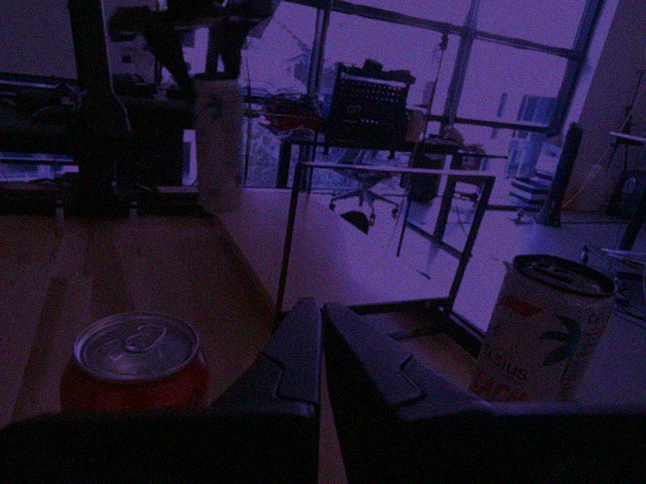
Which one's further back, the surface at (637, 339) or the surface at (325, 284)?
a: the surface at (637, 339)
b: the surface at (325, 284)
a

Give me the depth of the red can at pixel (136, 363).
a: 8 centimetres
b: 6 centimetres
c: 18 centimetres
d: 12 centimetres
c

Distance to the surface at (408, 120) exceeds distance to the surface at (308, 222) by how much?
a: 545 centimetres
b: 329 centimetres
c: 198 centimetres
c

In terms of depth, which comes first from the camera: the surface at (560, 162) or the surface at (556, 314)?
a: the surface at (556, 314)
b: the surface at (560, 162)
a

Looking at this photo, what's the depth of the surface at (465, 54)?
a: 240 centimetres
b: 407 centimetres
b

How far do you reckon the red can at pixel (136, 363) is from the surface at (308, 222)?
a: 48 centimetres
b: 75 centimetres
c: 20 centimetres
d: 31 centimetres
a

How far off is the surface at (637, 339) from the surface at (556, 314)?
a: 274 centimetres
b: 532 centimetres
a

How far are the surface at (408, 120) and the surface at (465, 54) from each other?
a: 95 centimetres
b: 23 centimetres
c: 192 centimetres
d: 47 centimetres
c

